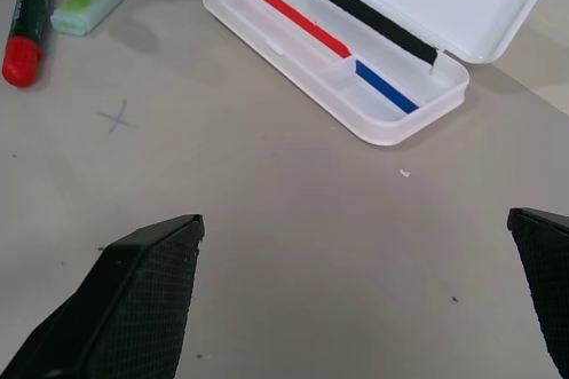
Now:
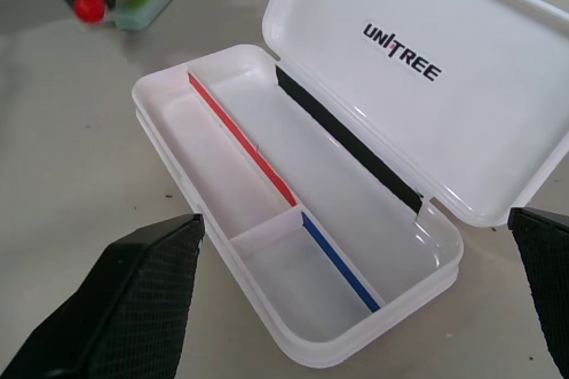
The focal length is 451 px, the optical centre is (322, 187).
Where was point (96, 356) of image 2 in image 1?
on the gripper
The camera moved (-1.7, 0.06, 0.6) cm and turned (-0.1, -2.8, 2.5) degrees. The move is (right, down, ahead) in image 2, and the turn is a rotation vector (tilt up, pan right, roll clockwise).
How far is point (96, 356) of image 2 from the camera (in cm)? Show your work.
Match in image 1: it moves with the camera, so can't triangulate
Depth ≈ 5.8 cm
